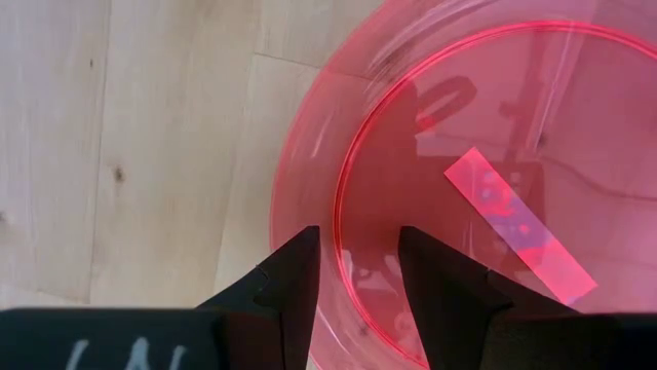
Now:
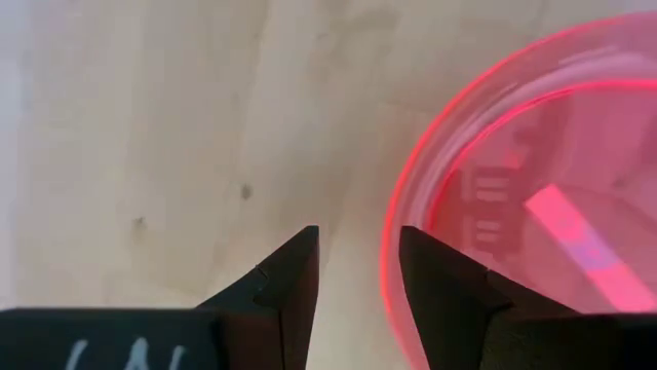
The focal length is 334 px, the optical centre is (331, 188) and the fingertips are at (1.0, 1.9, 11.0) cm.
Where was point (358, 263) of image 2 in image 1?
[254, 253]
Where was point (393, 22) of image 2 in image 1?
out of view
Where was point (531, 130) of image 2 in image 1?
[444, 82]
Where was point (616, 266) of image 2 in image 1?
[550, 242]
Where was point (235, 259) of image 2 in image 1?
[120, 253]
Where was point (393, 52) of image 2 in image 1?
out of view
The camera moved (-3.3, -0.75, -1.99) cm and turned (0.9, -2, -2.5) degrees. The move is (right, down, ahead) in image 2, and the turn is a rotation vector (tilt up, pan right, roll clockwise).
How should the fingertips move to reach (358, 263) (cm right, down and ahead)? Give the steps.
In image 1: (254, 253)
Lens distortion: small
Without the rotation = (254, 253) rotated by (-0.9, 2, 2.5) degrees = (263, 255)
Disparity in x = 263 - 358 = -95 px
Pixels from centre = 263 - 331 = -68 px
Depth = (focal length × move right - pixels from centre × move ahead) / disparity = (334 × (-3.3) - (-68) × (-1.99)) / (-95) = (-1102.2 - 135.32) / (-95) = -1237.52 / (-95) = 13.0 cm
Right of the camera = (x - centre x) × depth / focal length = (358 - 331) × 13.0 / 334 = 1.1 cm
Down from the camera = (y - centre y) × depth / focal length = (263 - 188) × 13.0 / 334 = 2.9 cm
From the fingertips = (right, down, depth) - fingertips = (1.1, 2.9, 13.0) - (1.0, 1.9, 11.0) = (0.1, 1.0, 2.0) cm
Would the fingertips close on that exact spot? no
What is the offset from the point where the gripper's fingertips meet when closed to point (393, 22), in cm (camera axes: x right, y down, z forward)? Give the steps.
In image 1: out of view, so can't triangulate
Depth ≈ 11.6 cm
Right of the camera = (x - centre x) × depth / focal length = (393 - 331) × 11.6 / 334 = 2.2 cm
Down from the camera = (y - centre y) × depth / focal length = (22 - 188) × 11.6 / 334 = -5.8 cm
From the fingertips = (right, down, depth) - fingertips = (2.2, -5.8, 11.6) - (1.0, 1.9, 11.0) = (1.2, -7.7, 0.6) cm
Would the fingertips close on that exact spot? no
